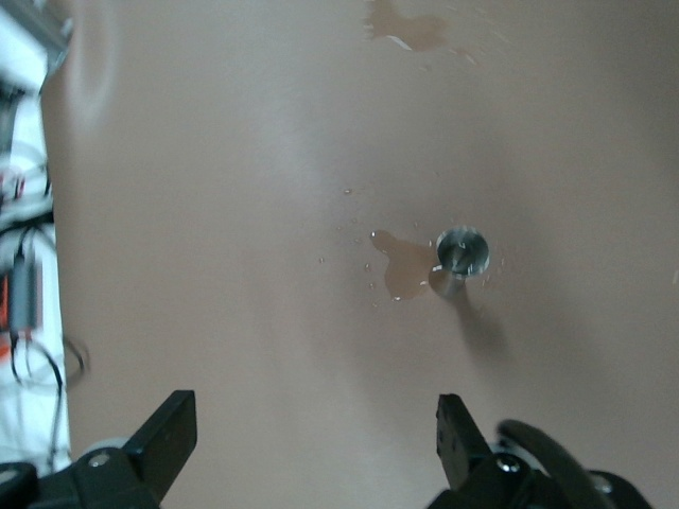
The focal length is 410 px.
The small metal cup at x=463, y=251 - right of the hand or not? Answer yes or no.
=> Yes
